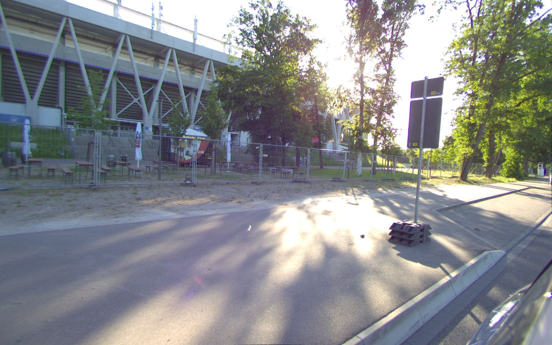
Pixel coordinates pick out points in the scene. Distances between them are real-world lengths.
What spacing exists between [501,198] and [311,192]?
9728 mm

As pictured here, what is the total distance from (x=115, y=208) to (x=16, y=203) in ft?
7.73

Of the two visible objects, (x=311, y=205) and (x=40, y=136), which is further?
(x=40, y=136)

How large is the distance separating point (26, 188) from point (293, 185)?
10.2 m

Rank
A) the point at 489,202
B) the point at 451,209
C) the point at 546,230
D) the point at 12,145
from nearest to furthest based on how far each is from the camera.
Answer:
the point at 546,230
the point at 451,209
the point at 489,202
the point at 12,145

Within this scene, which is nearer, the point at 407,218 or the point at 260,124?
the point at 407,218

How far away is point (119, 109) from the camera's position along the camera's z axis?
211 ft

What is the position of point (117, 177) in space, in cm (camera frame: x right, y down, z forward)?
(-748, 39, 1376)

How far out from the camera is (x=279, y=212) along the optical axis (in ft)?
24.3

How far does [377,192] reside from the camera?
13.0m

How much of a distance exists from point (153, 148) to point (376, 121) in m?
32.8

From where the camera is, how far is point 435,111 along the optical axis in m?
5.23

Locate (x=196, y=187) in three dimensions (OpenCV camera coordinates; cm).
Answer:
(-302, 70, 1138)

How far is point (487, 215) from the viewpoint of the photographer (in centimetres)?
931

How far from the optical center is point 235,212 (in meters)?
7.18

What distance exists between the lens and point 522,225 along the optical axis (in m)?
7.91

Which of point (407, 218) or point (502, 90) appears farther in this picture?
point (502, 90)

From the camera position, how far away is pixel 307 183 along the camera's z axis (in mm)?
15420

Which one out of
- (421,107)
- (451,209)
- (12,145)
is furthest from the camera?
(12,145)

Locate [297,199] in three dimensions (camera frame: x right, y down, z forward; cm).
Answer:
(85, 99, 984)

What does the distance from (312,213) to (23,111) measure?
5073cm

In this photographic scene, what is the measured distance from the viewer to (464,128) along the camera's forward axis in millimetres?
28347

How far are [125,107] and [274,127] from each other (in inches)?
1948
